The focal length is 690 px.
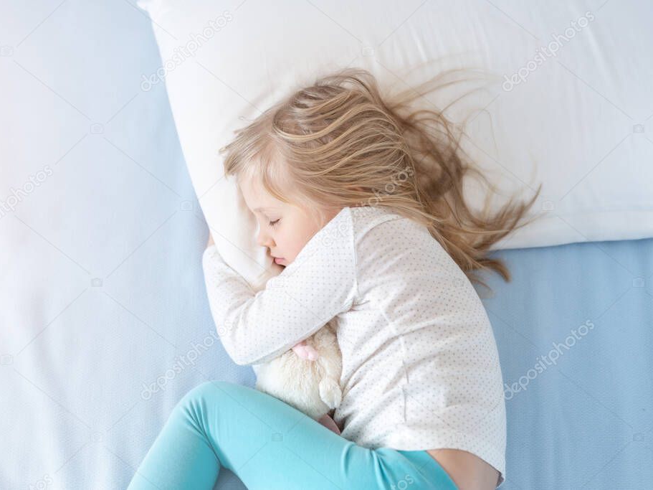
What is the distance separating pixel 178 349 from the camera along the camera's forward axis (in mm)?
1118

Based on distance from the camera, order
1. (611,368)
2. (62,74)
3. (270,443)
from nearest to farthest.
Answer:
(270,443) < (611,368) < (62,74)

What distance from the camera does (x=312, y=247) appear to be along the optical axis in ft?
3.22

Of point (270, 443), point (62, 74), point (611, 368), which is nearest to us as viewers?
point (270, 443)

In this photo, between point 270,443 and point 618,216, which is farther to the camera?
point 618,216

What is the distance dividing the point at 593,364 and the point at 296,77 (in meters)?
0.68

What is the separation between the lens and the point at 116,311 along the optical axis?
1.14 m

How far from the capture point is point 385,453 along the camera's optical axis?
921 mm

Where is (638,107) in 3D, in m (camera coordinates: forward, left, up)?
(1.18, -0.53, 0.23)

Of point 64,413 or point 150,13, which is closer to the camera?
point 64,413

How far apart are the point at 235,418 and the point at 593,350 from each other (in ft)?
1.96

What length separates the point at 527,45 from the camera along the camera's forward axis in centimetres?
119

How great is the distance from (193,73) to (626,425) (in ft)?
2.95

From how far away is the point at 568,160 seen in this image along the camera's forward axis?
1.17 m

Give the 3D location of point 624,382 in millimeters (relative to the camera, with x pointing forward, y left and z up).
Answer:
(1115, -483, -222)

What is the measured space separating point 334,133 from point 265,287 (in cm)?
27

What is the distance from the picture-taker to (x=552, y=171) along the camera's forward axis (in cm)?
118

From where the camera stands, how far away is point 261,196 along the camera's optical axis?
1043 mm

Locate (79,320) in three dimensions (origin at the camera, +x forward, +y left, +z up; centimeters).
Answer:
(113, 40, -12)

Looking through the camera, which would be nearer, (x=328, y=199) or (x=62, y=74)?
(x=328, y=199)

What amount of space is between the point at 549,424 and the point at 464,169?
16.9 inches

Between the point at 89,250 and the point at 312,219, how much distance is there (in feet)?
1.39

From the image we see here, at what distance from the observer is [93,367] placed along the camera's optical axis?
1094 mm
